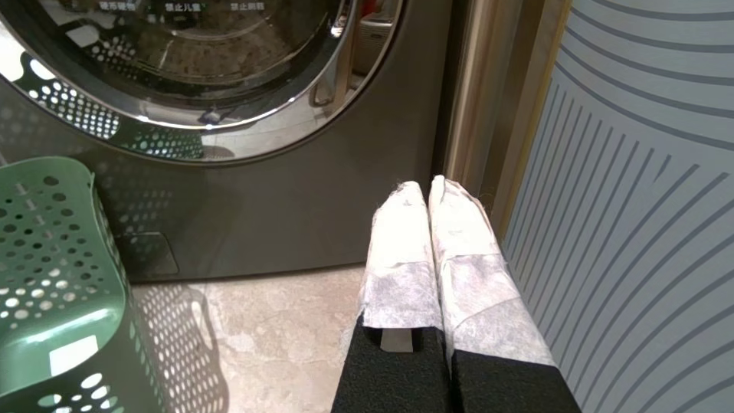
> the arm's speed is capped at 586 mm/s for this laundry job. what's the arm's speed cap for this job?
the arm is capped at 586 mm/s.
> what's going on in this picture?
a gripper with pale wrapped fingertips points toward a dark front-loading machine with a round door, with a green holed basket on the left and a striped panel on the right.
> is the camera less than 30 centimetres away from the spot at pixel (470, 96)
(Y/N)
Y
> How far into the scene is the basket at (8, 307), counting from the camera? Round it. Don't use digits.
seventy-nine centimetres
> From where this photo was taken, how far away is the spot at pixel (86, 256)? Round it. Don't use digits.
eighty centimetres
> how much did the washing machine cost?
can't tell from the photo
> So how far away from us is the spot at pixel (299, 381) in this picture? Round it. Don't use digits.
seventy-eight centimetres
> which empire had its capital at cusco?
the inca empire
